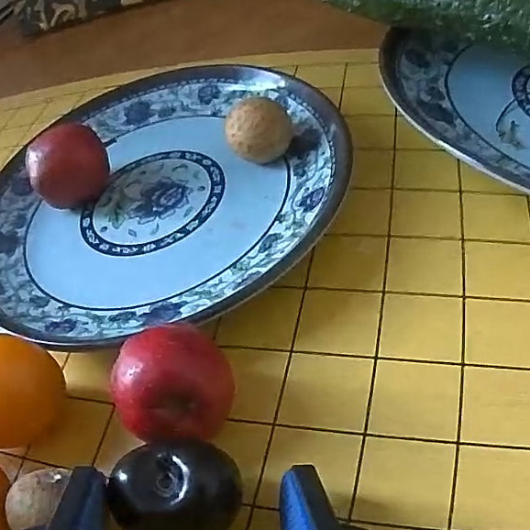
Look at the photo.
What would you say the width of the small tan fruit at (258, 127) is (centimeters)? 2.4 cm
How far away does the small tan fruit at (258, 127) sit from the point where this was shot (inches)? 7.2 in
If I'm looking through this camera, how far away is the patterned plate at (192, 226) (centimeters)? 18.9 cm
